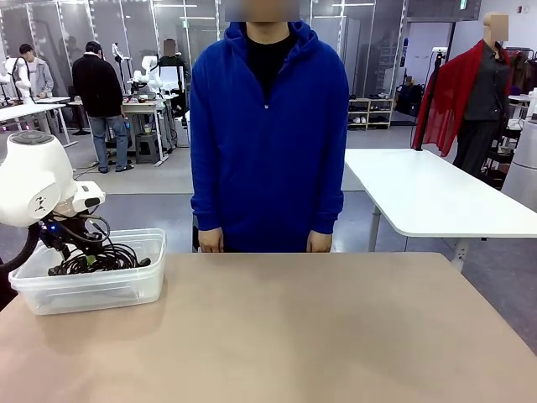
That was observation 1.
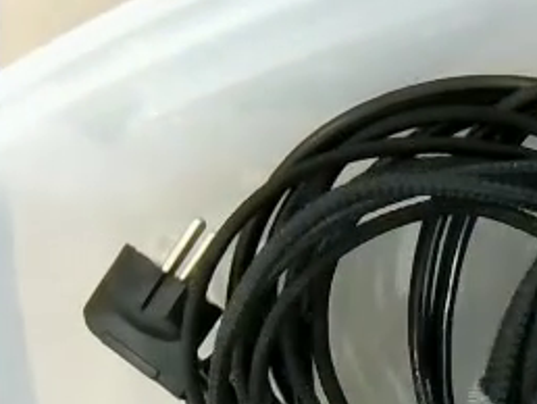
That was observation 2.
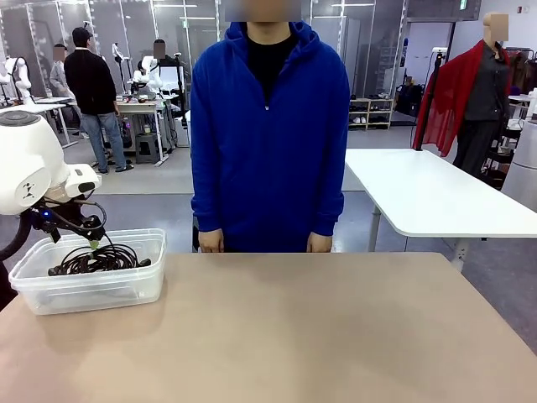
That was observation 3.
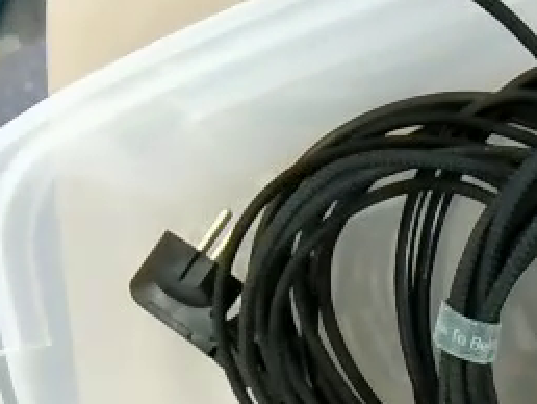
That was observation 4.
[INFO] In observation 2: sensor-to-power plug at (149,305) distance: 0.218 metres
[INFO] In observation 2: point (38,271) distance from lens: 0.224 metres
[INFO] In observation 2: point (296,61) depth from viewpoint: 0.172 metres
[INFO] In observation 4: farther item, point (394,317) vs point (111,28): point (111,28)
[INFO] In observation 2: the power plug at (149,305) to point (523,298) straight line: 0.120 metres
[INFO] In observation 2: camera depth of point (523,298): 0.131 metres
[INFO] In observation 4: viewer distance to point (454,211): 0.255 metres
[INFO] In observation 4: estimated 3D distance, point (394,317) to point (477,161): 0.094 metres
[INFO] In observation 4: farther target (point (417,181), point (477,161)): point (417,181)
